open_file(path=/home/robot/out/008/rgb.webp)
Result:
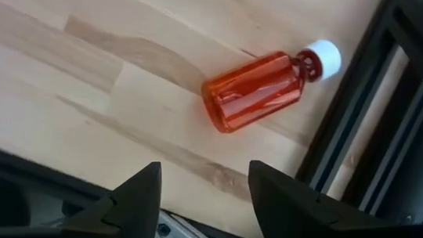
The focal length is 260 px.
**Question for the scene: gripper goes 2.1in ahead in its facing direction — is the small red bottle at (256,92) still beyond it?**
yes

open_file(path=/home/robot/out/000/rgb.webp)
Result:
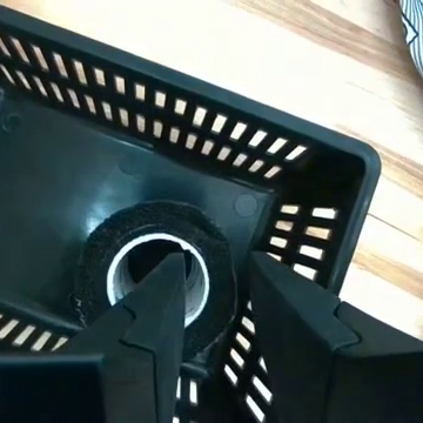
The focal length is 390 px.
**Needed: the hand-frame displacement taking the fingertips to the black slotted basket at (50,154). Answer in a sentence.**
Expressed in the hand's own frame, the displacement to the black slotted basket at (50,154) is 2.8in to the left, 0.8in up and 2.7in forward.

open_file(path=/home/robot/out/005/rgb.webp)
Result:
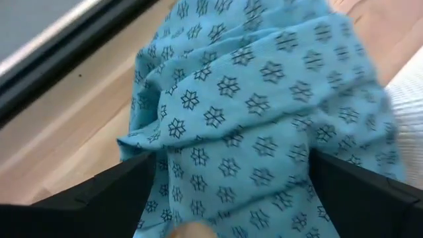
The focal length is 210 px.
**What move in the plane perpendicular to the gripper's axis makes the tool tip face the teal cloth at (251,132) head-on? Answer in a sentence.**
To center the teal cloth at (251,132) on the tool axis, the gripper moves 0.3in to the right and 0.7in up.

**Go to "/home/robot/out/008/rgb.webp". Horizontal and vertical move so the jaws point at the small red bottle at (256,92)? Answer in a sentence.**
The alignment correction needed for the small red bottle at (256,92) in the tool frame is 1.6in to the right and 0.7in up.

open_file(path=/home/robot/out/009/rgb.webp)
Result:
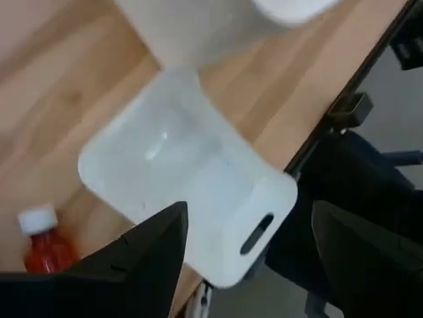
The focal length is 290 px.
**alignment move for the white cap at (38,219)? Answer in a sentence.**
Aligning the claw with the white cap at (38,219) in the gripper frame takes 7.5in to the left and 3.6in down.

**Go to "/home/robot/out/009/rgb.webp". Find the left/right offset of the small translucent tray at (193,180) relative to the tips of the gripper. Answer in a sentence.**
Measured left/right from the fingertips, the small translucent tray at (193,180) sits 2.0in to the left.

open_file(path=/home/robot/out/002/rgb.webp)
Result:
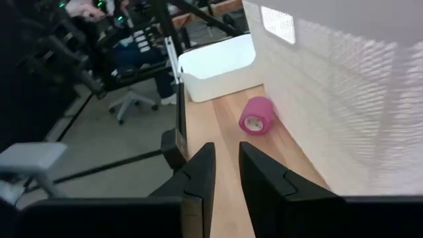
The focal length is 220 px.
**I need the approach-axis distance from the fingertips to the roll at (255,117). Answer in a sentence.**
For the fingertips to be even with the roll at (255,117), the arm must advance 8.7in.

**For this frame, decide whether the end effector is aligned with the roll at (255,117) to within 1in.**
no

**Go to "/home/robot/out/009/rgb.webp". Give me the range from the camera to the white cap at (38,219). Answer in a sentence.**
From the lens, the white cap at (38,219) is about 10.7in away.

